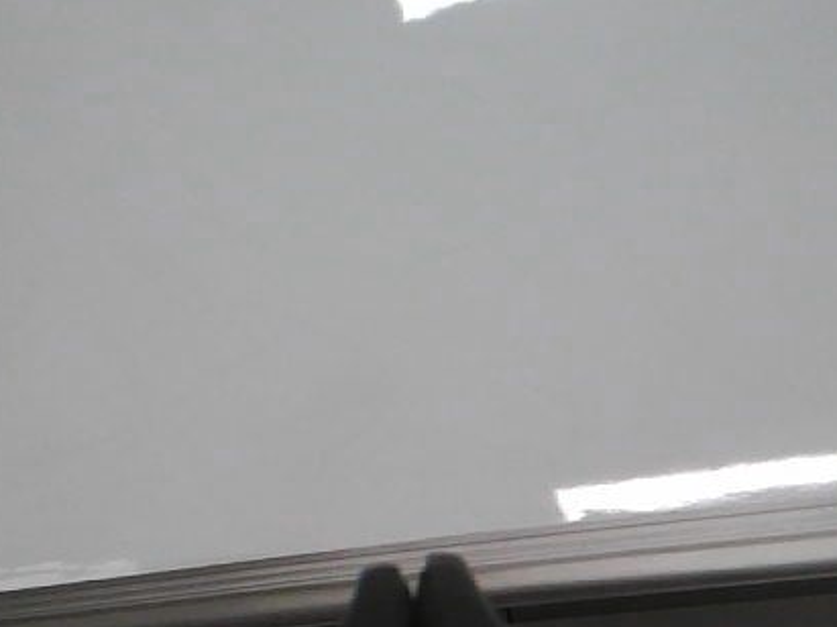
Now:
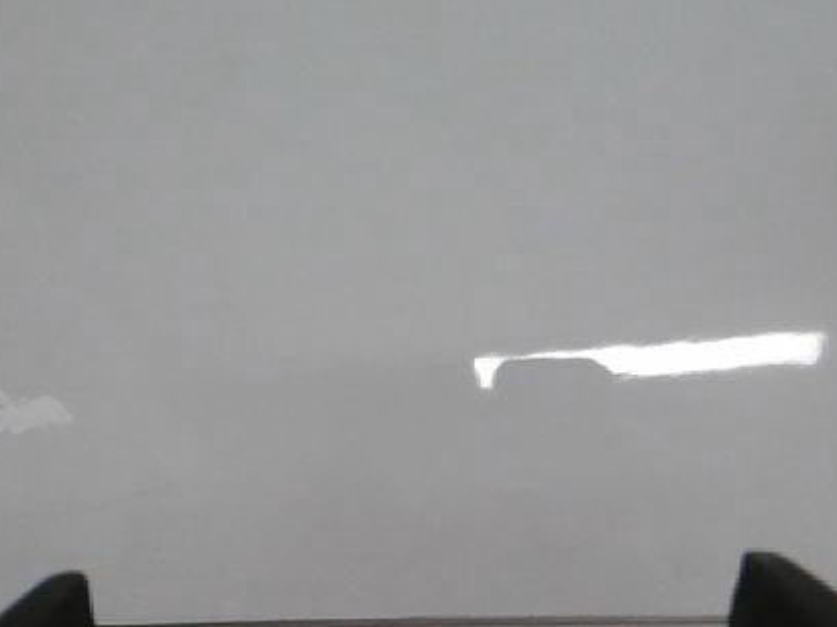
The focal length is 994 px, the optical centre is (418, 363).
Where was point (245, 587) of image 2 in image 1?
[244, 522]
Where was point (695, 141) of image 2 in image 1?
out of view
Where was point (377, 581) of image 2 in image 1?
[393, 499]
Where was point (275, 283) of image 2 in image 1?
[265, 183]
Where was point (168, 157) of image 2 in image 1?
[148, 69]
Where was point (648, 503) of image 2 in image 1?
[703, 374]
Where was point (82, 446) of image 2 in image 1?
[64, 382]
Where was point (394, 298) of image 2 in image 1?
[393, 181]
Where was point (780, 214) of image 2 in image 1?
[819, 33]
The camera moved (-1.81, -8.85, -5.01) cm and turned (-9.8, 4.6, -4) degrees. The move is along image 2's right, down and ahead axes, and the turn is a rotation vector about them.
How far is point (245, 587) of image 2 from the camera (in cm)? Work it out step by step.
Match in image 1: (244, 522)
Lens distortion: small
Corrected for the turn = (244, 522) rotated by (9.8, -4.6, 4) degrees = (158, 337)
Disparity in y = 337 - 587 = -250 px
Pixels from centre = 337 - 363 = -26 px
Depth = (focal length × move down - pixels from centre × move ahead) / disparity = (994 × (-8.85) - (-26) × (-5.01)) / (-250) = (-8796.9 - 130.26) / (-250) = -8927.16 / (-250) = 35.7 cm
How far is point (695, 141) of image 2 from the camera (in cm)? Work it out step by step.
Match in image 1: out of view, so can't triangulate
Estimated depth ≈ 33.4 cm
